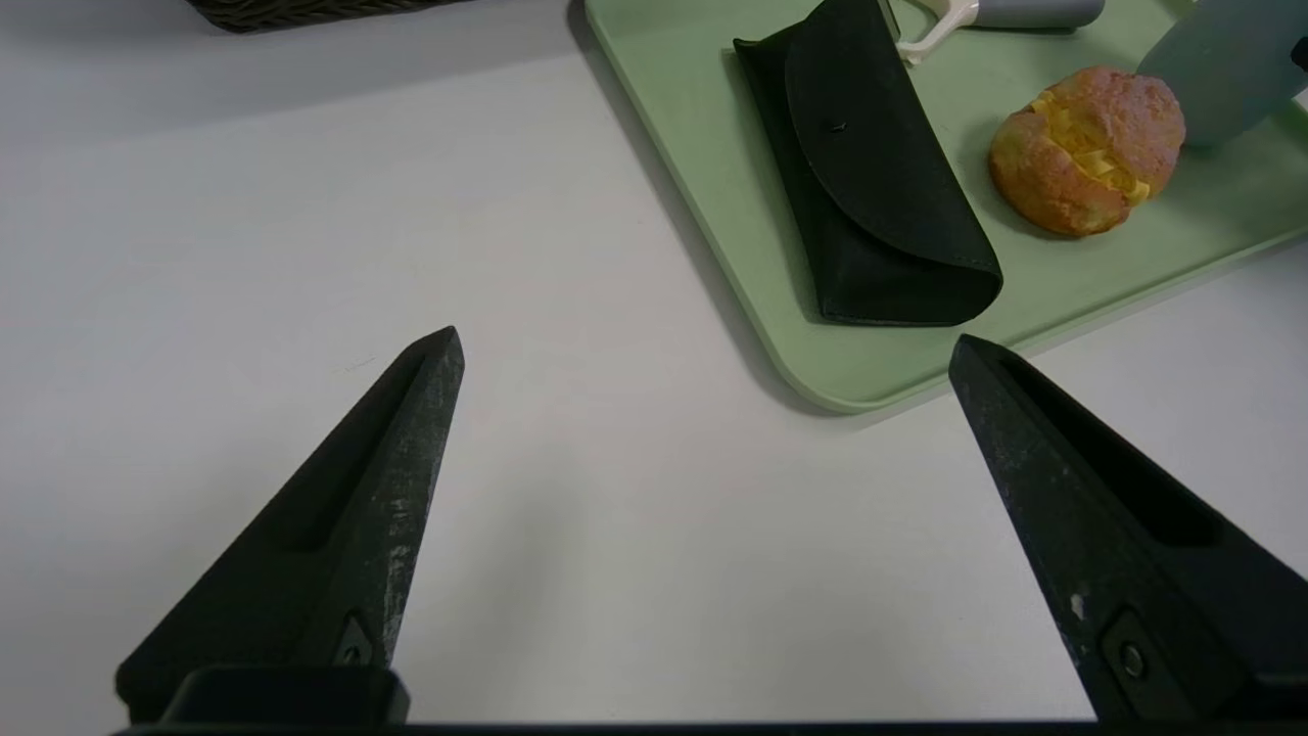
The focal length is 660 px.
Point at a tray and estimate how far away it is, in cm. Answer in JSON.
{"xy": [1228, 211], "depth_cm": 34.9}
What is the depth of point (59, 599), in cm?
19.7
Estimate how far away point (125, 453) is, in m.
0.22
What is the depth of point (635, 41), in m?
0.33
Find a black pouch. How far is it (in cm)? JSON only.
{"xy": [901, 257], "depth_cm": 26.1}
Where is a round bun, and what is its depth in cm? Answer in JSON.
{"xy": [1087, 144], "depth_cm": 29.2}
